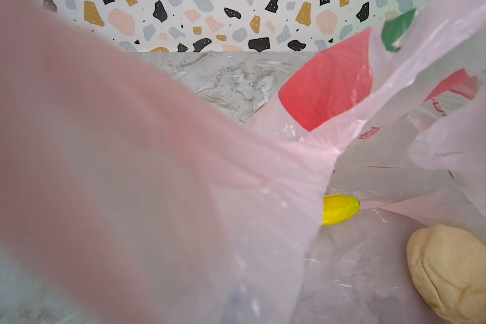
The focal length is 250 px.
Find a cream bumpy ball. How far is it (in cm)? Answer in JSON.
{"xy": [456, 271], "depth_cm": 22.3}
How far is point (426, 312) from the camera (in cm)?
24.2
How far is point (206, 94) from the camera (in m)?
0.484
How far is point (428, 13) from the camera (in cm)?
8.5
